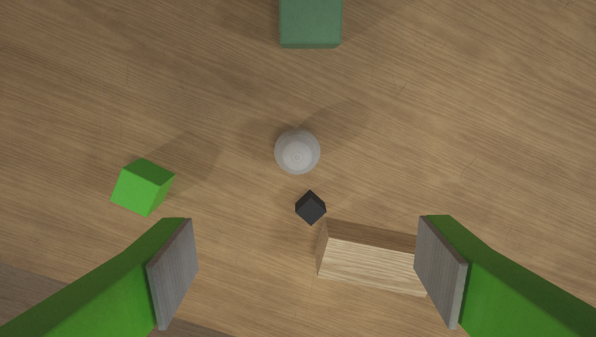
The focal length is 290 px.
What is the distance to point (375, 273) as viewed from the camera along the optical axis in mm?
267

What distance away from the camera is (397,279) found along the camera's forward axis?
0.27 meters

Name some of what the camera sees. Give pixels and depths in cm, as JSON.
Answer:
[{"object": "cube", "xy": [310, 208], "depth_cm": 26.8}, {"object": "block", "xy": [367, 257], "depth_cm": 26.2}, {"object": "ball", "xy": [296, 151], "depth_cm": 23.3}]

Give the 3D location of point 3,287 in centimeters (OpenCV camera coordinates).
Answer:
(-121.8, 49.3, 120.9)

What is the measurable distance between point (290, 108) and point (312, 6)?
86mm

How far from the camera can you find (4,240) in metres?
0.30

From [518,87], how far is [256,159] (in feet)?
0.79

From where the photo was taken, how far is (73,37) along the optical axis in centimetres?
24.3

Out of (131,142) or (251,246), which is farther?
(251,246)

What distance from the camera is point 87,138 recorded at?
0.27m

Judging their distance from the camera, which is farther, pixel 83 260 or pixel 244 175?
pixel 83 260

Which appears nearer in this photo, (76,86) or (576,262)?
(76,86)

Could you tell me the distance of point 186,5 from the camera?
23.6 cm

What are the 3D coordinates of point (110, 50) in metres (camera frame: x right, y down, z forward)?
(-0.158, -0.100, 0.246)

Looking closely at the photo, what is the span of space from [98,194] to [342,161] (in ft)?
0.79

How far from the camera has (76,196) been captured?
0.29 m

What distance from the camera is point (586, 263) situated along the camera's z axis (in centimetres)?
31.1

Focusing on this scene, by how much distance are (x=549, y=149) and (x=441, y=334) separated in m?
0.23
